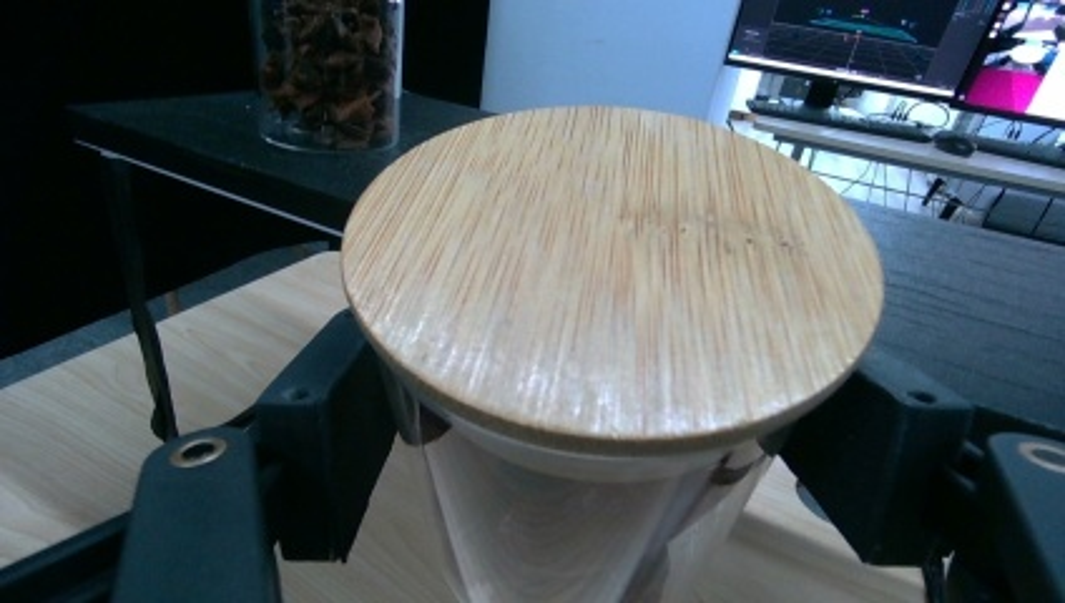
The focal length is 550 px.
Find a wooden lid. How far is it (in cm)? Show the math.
Location: (616, 280)
Opposite edges: (345, 280), (880, 280)
Span in pixels = 880 − 345 = 535 px
Actual span ≈ 6.7 cm
Depth = focal length × actual span / span in pixels = 550 × 6.7 / 535 = 6.9 cm
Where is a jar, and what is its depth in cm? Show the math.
Location: (327, 41)
Opposite edges: (259, 75), (400, 75)
Span in pixels = 400 − 259 = 141 px
Actual span ≈ 5.5 cm
Depth = focal length × actual span / span in pixels = 550 × 5.5 / 141 = 21.5 cm
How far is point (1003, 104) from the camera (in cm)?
133.2
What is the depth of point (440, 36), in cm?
135.3
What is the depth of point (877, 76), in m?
1.38
